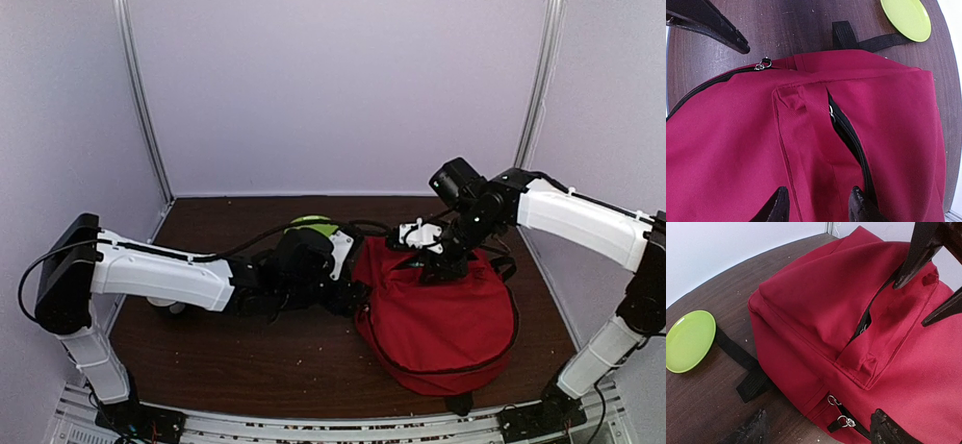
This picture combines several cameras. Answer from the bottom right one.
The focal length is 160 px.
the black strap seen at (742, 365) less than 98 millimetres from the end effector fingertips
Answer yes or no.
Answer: No
